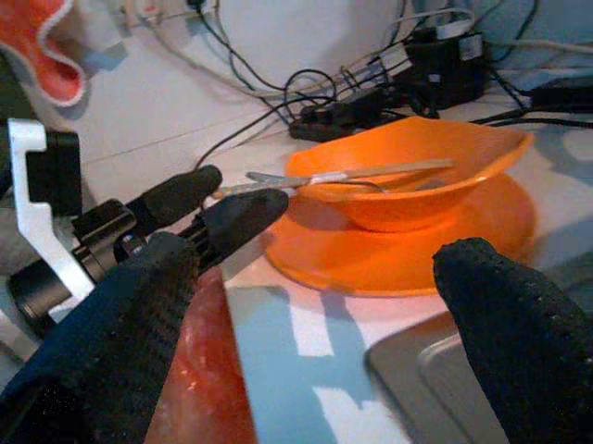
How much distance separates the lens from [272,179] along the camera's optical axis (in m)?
0.284

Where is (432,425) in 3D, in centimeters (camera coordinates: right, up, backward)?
(5.9, -9.0, -16.1)

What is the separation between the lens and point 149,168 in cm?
74.7

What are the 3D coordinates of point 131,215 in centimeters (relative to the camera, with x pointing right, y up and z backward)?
(-9.6, 0.2, -21.1)

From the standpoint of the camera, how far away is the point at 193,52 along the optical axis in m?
0.687

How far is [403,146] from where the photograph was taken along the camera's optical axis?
38.0 cm

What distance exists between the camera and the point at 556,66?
51.8 centimetres

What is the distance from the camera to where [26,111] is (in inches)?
25.98

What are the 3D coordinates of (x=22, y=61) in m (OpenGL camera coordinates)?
(-0.462, 0.266, -0.616)

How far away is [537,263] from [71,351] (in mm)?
260

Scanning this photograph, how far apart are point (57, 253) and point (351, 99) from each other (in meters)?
0.459

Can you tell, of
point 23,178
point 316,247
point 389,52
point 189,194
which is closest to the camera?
point 23,178

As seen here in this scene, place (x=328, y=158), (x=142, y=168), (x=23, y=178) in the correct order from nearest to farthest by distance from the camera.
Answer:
(x=23, y=178)
(x=328, y=158)
(x=142, y=168)

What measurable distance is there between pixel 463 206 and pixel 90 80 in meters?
0.671

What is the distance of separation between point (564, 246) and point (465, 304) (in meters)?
0.210

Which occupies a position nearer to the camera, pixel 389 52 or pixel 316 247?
pixel 316 247

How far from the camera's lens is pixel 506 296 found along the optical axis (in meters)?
0.072

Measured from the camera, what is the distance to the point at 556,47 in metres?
0.507

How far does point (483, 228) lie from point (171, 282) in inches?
9.84

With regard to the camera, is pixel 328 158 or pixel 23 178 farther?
pixel 328 158

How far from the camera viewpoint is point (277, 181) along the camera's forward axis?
0.280 m

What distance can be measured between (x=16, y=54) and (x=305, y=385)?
703 millimetres

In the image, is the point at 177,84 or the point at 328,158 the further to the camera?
the point at 177,84
